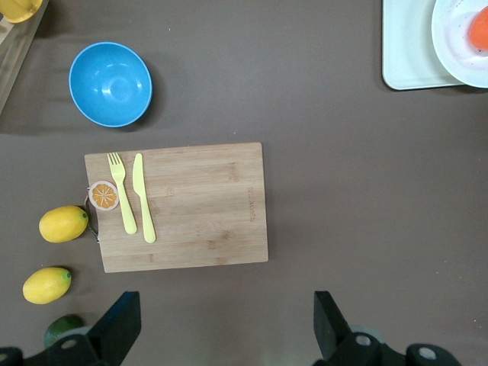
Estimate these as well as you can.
If a list named the orange near (102,192) as the compact one and the cutting board near (206,190) as the bulky one, would the list contain an error? Answer in JSON.
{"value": "no"}

Suppose the robot wants the orange near (102,192) to leave its view as fast as possible. Should it rotate the camera left or right? Answer in JSON.
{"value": "right"}

Would placing the cutting board near (206,190) require less free space than placing the orange near (102,192)? Answer in JSON.
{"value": "no"}

To tow the orange near (102,192) toward the nearer side edge of the picture, do you pull it right? Answer in JSON.
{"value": "no"}

